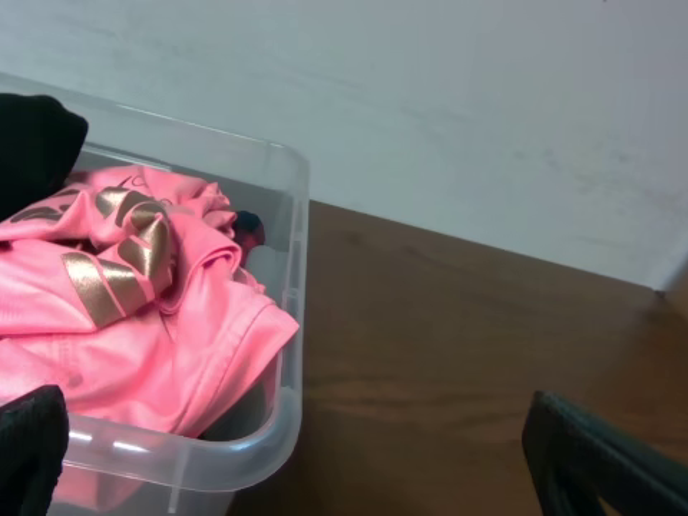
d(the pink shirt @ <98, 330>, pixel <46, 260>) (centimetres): 3.0
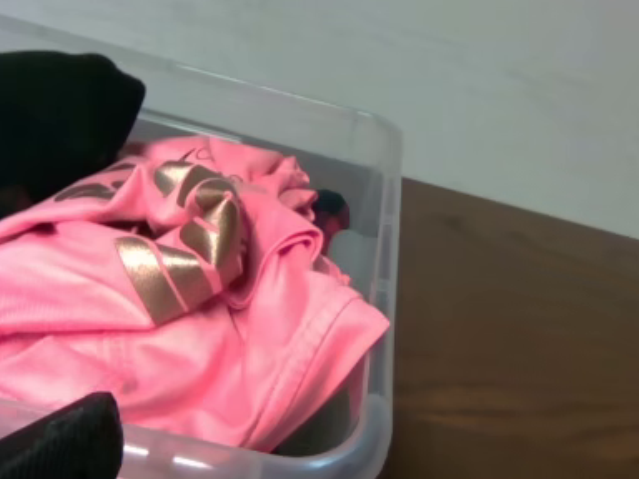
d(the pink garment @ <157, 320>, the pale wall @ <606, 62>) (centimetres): 54.0
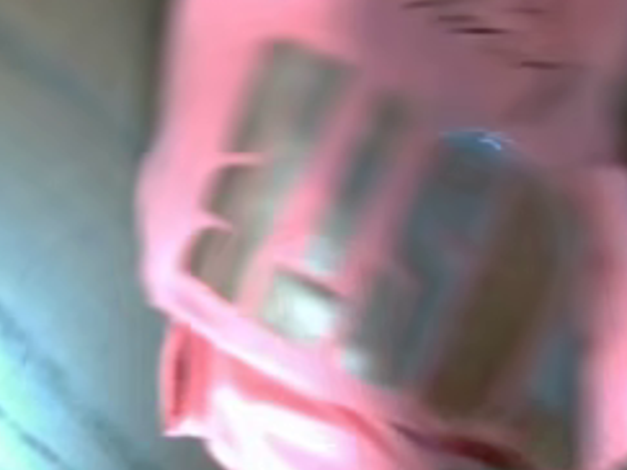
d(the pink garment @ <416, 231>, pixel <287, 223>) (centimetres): 3.0
